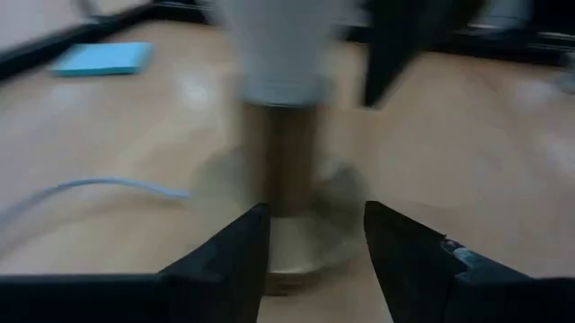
Q: What is the depth value of the spot at pixel x=160, y=157 in inches?
A: 7.6
Q: Depth to the spot at pixel x=51, y=181, please. Report lengths in inches.
A: 6.8
Q: Figure out the depth difference between the spot at pixel x=511, y=28 and the closer spot at pixel x=136, y=96
Report lengths in inches.
A: 4.7
Q: Which one is closer up, the spot at pixel x=376, y=59 or the spot at pixel x=548, y=134?
A: spot at pixel x=376, y=59
Q: How far does the camera sit from the spot at pixel x=56, y=130 in inches?
A: 8.3
Q: Report the point-to-point distance between the spot at pixel x=376, y=59 and the spot at pixel x=136, y=96. Report lengths in inches.
A: 8.4
